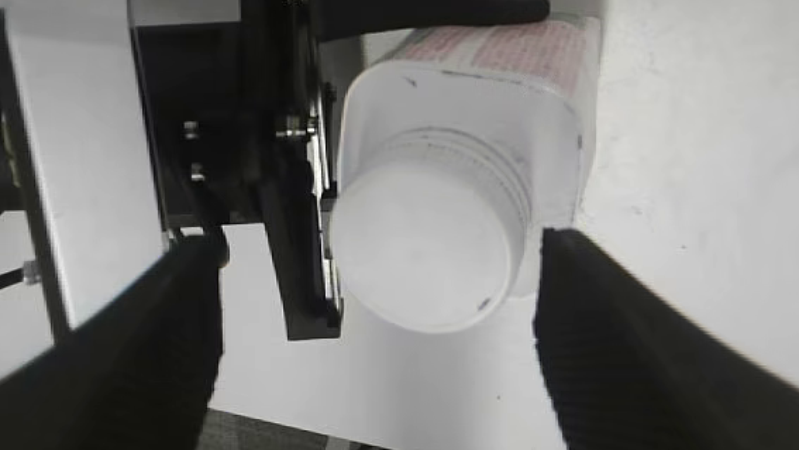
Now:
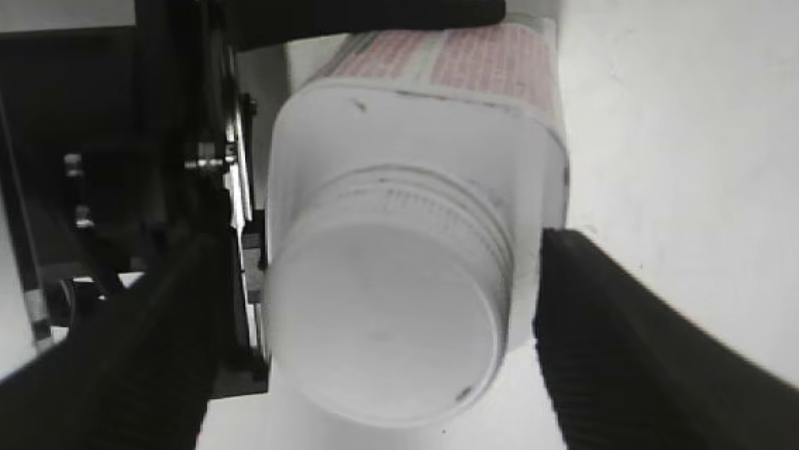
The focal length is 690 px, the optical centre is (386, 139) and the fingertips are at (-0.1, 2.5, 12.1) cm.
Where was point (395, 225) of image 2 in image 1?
[432, 170]
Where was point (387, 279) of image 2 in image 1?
[425, 210]
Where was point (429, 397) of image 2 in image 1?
[456, 306]
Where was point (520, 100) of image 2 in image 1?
[544, 79]
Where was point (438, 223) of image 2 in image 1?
[466, 170]
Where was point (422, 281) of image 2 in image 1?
[452, 212]
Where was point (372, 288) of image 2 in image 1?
[413, 216]
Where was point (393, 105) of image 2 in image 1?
[438, 81]
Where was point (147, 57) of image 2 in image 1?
[248, 47]
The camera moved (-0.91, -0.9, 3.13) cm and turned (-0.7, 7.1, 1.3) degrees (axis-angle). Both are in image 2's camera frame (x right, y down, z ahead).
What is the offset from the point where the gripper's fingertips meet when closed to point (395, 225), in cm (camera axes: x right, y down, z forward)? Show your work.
In image 1: (432, 170)
Lens distortion: small
Without the rotation = (432, 170) rotated by (0.7, -7.1, -1.3) degrees = (347, 161)
Shift in y = 161 - 225 = -64 px
Pixels from centre = 161 - 139 = 22 px
Depth = (focal length * move down - pixels from centre * move ahead) / shift = (690 * (-0.9) - 22 * 3.13) / (-64) = (-621 - 68.86) / (-64) = -689.86 / (-64) = 10.8 cm
Right of the camera = (x - centre x) * depth / focal length = (395 - 386) * 10.8 / 690 = 0.1 cm
Down from the camera = (y - centre y) * depth / focal length = (225 - 139) * 10.8 / 690 = 1.3 cm
From the fingertips = (right, down, depth) - fingertips = (0.1, 1.3, 10.8) - (-0.1, 2.5, 12.1) = (0.2, -1.2, -1.3) cm
Would closing now pinch that exact spot? maybe
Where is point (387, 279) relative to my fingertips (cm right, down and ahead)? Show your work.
In image 1: (425, 210)
Lens distortion: small
Without the rotation = (425, 210) rotated by (0.7, -7.1, -1.3) degrees = (341, 202)
Shift in y = 202 - 279 = -77 px
Pixels from centre = 202 - 139 = 63 px
Depth = (focal length * move down - pixels from centre * move ahead) / shift = (690 * (-0.9) - 63 * 3.13) / (-77) = (-621 - 197.19) / (-77) = -818.19 / (-77) = 10.6 cm
Right of the camera = (x - centre x) * depth / focal length = (387 - 386) * 10.6 / 690 = 0.0 cm
Down from the camera = (y - centre y) * depth / focal length = (279 - 139) * 10.6 / 690 = 2.2 cm
From the fingertips = (right, down, depth) - fingertips = (0.0, 2.2, 10.6) - (-0.1, 2.5, 12.1) = (0.1, -0.3, -1.5) cm
Would closing now pinch that exact spot? yes
